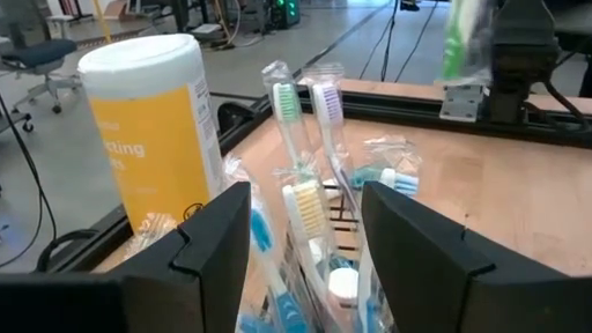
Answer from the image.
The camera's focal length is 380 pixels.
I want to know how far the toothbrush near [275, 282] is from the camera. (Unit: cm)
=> 17.6
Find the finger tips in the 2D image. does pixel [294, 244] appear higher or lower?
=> Lower
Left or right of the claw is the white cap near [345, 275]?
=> right
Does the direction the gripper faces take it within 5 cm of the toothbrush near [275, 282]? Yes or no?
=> No
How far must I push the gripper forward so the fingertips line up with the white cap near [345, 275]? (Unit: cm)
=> 8.3
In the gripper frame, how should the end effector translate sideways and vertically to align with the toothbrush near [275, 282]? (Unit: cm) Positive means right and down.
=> -0.8, 7.3
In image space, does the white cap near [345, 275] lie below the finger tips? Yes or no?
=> Yes
